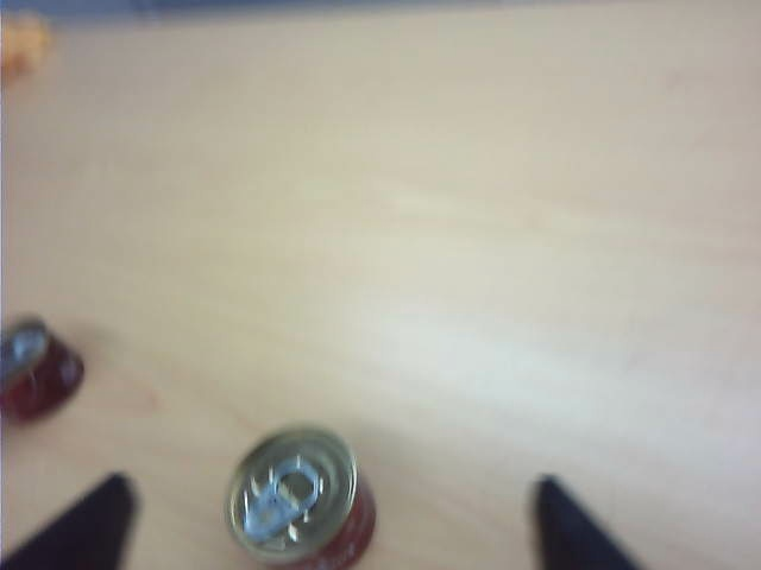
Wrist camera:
what in-plane offset gets the end effector aligned with the can at 300,499 in the wrist cam view
Reply in plain English. Answer: The in-plane displacement between the gripper axis and the can at 300,499 amounts to 2.7 cm to the left and 10.2 cm down.
Going 10 cm along the direction the fingers point: short of the can at 300,499 still? Yes or no? Answer: no
